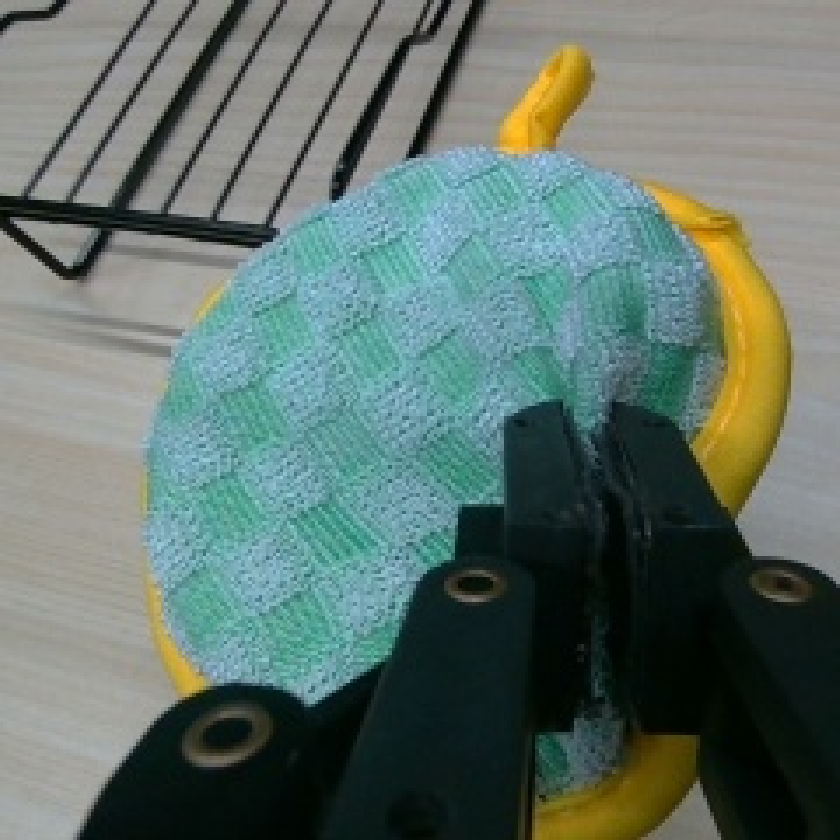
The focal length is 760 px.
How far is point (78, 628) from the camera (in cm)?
21.0
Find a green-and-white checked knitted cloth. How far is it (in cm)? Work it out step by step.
Location: (484, 288)
Edges: (155, 573), (657, 210)
Apparent size = sqrt((657 - 155)^2 + (573 - 210)^2) = 619 px
Physical size: about 9.8 cm
Distance from the camera = focal length * physical size / apparent size = 760 * 9.8 / 619 = 12.0 cm
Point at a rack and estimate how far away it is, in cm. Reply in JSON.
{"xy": [225, 103], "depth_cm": 29.5}
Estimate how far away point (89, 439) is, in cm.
23.7
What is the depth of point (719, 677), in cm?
7.5
